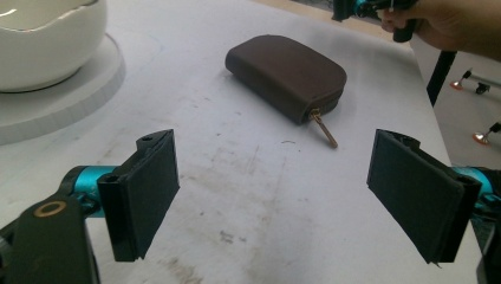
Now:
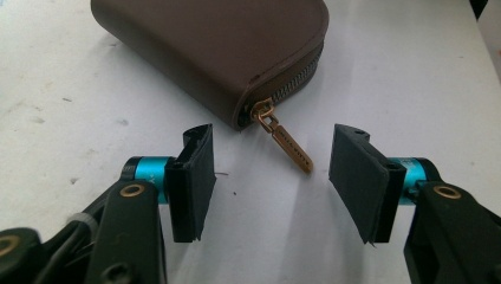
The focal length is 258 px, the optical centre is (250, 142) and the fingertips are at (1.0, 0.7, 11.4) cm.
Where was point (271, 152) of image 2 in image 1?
[316, 137]
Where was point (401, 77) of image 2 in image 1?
[385, 114]
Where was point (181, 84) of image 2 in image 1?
[270, 99]
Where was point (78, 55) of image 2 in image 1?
[208, 79]
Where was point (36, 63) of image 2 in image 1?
[187, 79]
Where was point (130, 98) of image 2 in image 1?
[240, 103]
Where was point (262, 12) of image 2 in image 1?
[314, 69]
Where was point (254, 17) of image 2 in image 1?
[310, 71]
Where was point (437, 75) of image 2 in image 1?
[405, 116]
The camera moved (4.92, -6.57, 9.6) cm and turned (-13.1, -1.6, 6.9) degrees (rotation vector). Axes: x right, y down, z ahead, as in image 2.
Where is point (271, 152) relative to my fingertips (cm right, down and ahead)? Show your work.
In image 1: (316, 137)
Lens distortion: small
Without the rotation = (316, 137) rotated by (13.1, 1.6, -6.9) degrees = (321, 68)
Shift in y = 68 - 152 = -84 px
Pixels from centre = 68 - 142 = -74 px
Depth = (focal length · move down - pixels from centre · move ahead) / shift = (258 · (-6.57) - (-74) · 9.6) / (-84) = (-1695.06 - (-710.4)) / (-84) = -984.66 / (-84) = 11.7 cm
Right of the camera = (x - centre x) · depth / focal length = (271 - 250) · 11.7 / 258 = 1.0 cm
Down from the camera = (y - centre y) · depth / focal length = (152 - 142) · 11.7 / 258 = 0.5 cm
Offset = (right, down, depth) - fingertips = (1.0, 0.5, 11.7) - (1.0, 0.7, 11.4) = (0.0, -0.2, 0.3) cm
Is that point where the fingertips would close? maybe
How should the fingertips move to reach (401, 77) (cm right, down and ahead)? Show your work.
In image 1: (385, 114)
Lens distortion: small
Without the rotation = (385, 114) rotated by (13.1, 1.6, -6.9) degrees = (395, 33)
Shift in y = 33 - 77 = -44 px
Pixels from centre = 33 - 142 = -109 px
Depth = (focal length · move down - pixels from centre · move ahead) / shift = (258 · (-6.57) - (-109) · 9.6) / (-44) = (-1695.06 - (-1046.4)) / (-44) = -648.66 / (-44) = 14.7 cm
Right of the camera = (x - centre x) · depth / focal length = (401 - 250) · 14.7 / 258 = 8.6 cm
Down from the camera = (y - centre y) · depth / focal length = (77 - 142) · 14.7 / 258 = -3.7 cm
Offset = (right, down, depth) - fingertips = (8.6, -3.7, 14.7) - (1.0, 0.7, 11.4) = (7.6, -4.4, 3.3) cm
Is that point where the fingertips would close? no
